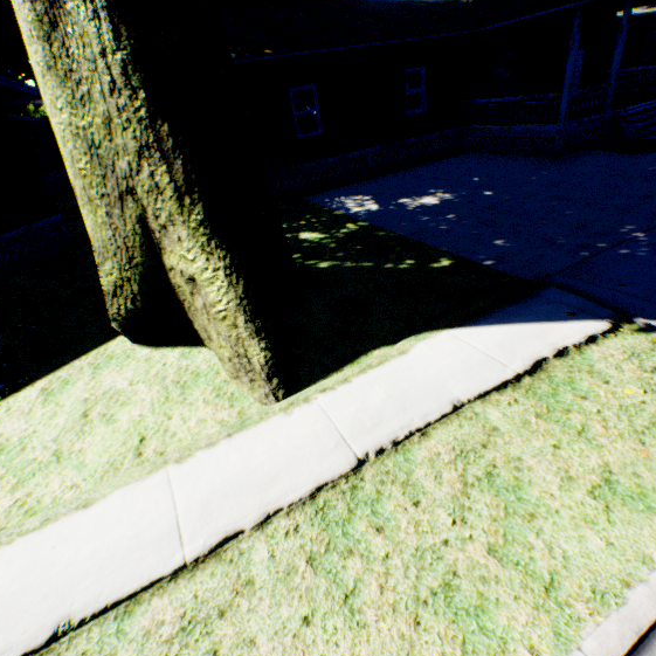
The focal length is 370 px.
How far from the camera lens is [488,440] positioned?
3.72 metres

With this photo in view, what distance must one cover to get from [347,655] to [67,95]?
678 centimetres

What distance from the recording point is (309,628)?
2670 mm

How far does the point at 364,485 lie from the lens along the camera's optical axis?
353 cm

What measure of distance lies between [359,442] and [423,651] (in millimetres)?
1803

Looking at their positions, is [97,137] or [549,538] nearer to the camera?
[549,538]

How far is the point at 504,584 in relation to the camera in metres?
2.68

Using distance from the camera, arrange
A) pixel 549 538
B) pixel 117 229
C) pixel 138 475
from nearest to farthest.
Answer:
pixel 549 538, pixel 138 475, pixel 117 229

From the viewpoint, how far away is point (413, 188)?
12.9 metres

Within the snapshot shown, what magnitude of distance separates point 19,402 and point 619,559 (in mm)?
7491

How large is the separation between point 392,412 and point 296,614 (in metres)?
2.12

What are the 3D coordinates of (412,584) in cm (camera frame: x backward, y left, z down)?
(-279, -63, 191)

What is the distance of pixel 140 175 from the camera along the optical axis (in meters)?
5.03

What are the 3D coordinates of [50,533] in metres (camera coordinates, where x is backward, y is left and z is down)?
(-3.69, 2.65, 1.97)

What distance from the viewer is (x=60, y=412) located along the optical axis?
544cm

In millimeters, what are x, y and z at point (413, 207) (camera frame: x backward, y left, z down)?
(-11101, -2568, -3614)

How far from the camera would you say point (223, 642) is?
2691mm

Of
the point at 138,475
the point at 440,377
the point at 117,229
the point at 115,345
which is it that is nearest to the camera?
the point at 138,475

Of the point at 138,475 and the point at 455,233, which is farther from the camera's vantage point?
the point at 455,233

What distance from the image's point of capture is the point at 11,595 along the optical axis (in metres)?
3.25

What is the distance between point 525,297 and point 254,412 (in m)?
4.47

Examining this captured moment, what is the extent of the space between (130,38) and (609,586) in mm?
6879

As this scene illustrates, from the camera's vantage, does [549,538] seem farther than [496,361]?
No
